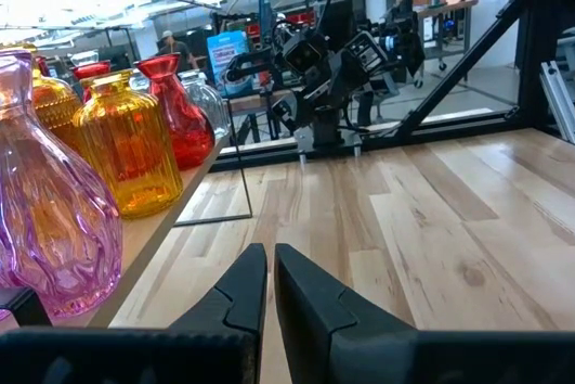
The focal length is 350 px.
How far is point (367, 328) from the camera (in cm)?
5.8
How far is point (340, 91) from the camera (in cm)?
48.5
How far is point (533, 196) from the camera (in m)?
0.433
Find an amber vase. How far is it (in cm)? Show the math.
Pixel: (126, 150)
Edge pixels: (105, 75), (144, 216)
Apparent span = √((144 - 105)² + (216 - 75)²) = 146 px
Real span ≈ 9.5 cm
Depth = focal length · real span / apparent span = 350 · 9.5 / 146 = 22.8 cm
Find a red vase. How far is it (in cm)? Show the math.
Pixel: (191, 130)
Edge pixels: (157, 56), (201, 161)
Apparent span = √((201 - 157)² + (161 - 56)²) = 114 px
Real span ≈ 10.1 cm
Depth = focal length · real span / apparent span = 350 · 10.1 / 114 = 31.0 cm
